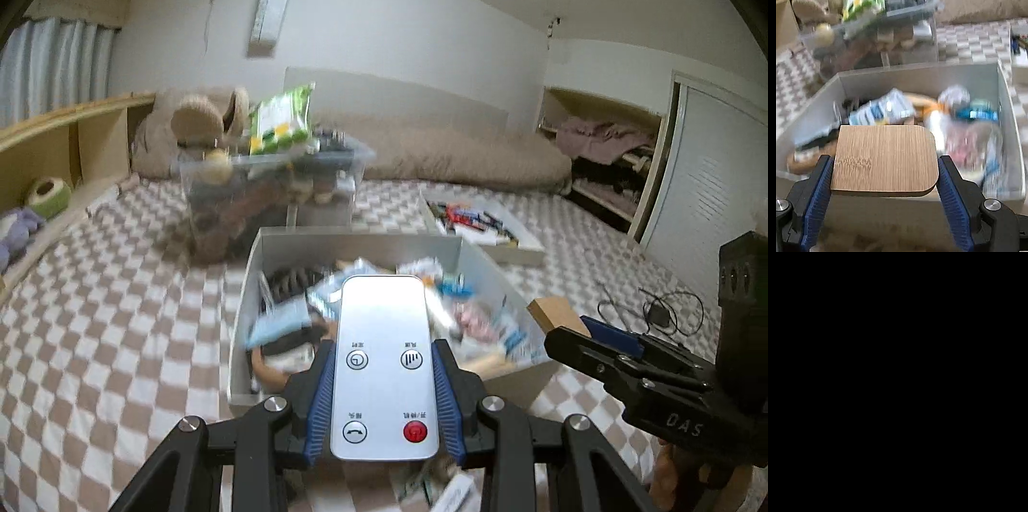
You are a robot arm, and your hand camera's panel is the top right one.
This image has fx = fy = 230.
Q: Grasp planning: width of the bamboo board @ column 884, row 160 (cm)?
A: About 5.3 centimeters
